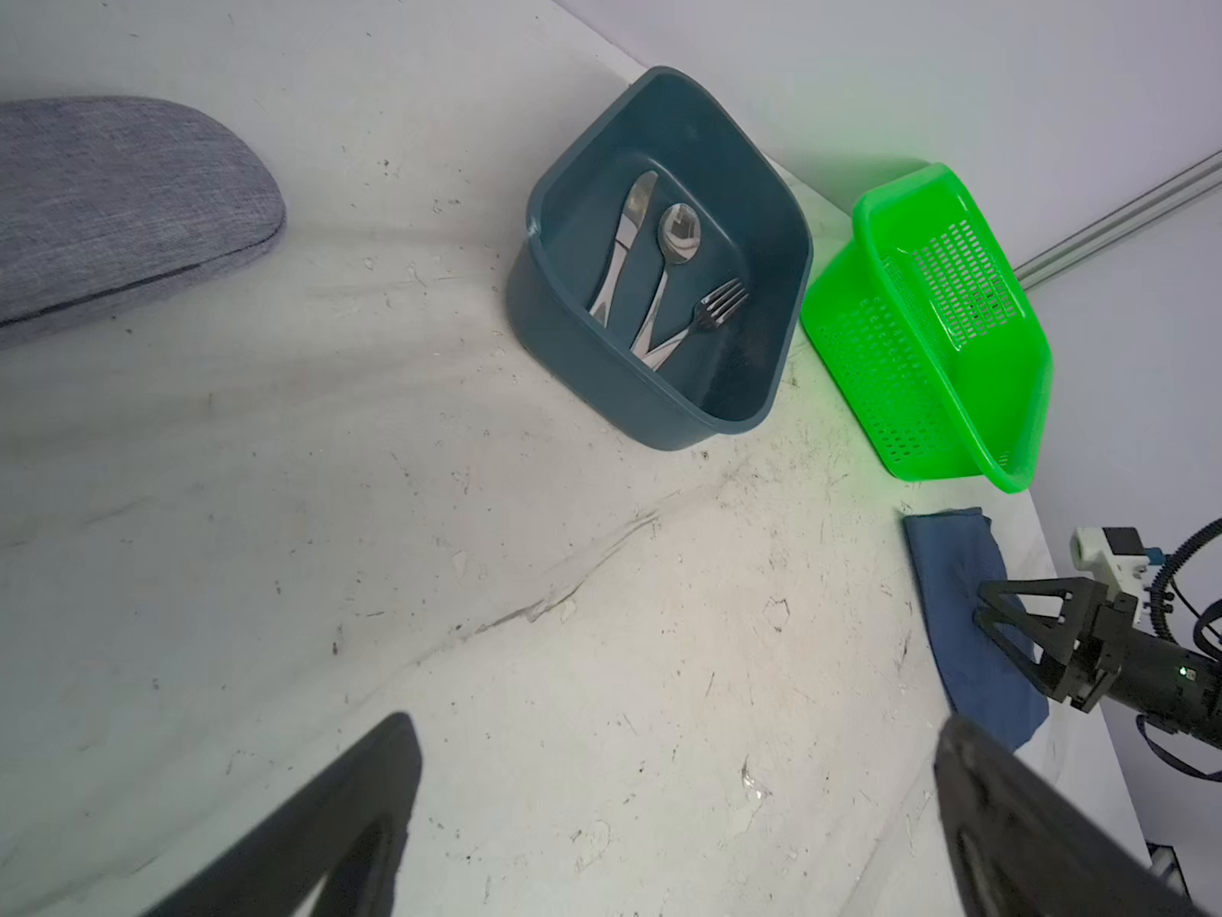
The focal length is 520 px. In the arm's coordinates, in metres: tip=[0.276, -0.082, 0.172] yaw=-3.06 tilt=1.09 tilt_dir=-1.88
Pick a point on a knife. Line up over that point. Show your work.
Knife: at (638, 199)
Spot straight below the gripper: (446, 751)
Error right in the picture ≈ 0.066 m
Error up in the picture ≈ 0.340 m
Picture right, in the arm's axes = (cos(yaw), sin(yaw)) = (cos(-3.06), sin(-3.06)) = (-0.997, -0.082)
Picture up, in the arm's axes = (-sin(yaw), cos(yaw)) = (0.082, -0.997)
Move = error right × picture right + error up × picture up = 0.066 × (-0.997, -0.082) + 0.340 × (0.082, -0.997) = (-0.038, -0.344) m
Goal = tip + move = (0.276, -0.082) + (-0.038, -0.344) = (0.238, -0.426) m
Distance to move = √((-0.038)² + (-0.344)²) = 0.346 m
Already lined up (within 0.02 m)? 0.346 ≥ 0.02, so no
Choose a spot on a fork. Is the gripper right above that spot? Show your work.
Fork: at (719, 303)
Spot straight below the gripper: (446, 751)
Error right in the picture ≈ 0.140 m
Error up in the picture ≈ 0.282 m
Picture right, in the arm's axes = (cos(yaw), sin(yaw)) = (cos(-3.06), sin(-3.06)) = (-0.997, -0.082)
Picture up, in the arm's axes = (-sin(yaw), cos(yaw)) = (0.082, -0.997)
Move = error right × picture right + error up × picture up = 0.140 × (-0.997, -0.082) + 0.282 × (0.082, -0.997) = (-0.116, -0.293) m
Goal = tip + move = (0.276, -0.082) + (-0.116, -0.293) = (0.160, -0.375) m
Distance to move = √((-0.116)² + (-0.293)²) = 0.315 m
Lined up (within 0.02 m)? 0.315 ≥ 0.02, so no
